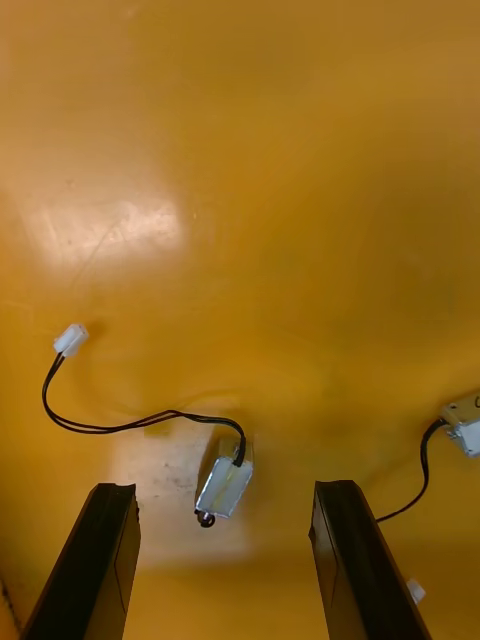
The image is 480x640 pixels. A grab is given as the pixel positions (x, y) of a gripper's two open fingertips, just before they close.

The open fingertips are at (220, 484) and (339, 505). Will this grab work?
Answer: No

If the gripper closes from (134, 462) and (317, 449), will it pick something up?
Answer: Yes

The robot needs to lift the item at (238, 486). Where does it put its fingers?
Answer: [[164, 453], [290, 463]]

